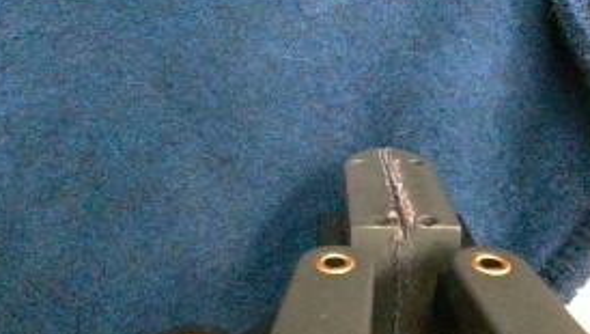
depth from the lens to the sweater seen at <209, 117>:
11.0 cm.
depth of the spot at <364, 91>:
11.8 cm.
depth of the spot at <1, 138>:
10.4 cm.
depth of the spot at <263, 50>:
11.6 cm.
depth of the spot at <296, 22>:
11.9 cm.
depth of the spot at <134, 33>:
11.3 cm.
